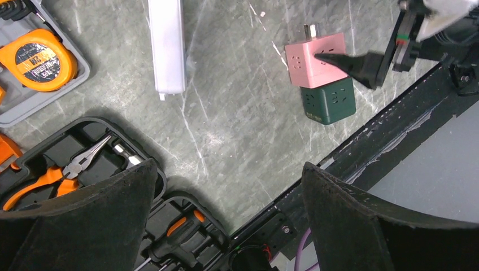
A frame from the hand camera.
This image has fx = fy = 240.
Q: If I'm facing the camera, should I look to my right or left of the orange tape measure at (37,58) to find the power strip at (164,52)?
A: left
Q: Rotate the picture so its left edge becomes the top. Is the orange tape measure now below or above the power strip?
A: above
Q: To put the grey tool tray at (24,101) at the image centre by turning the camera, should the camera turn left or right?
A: left
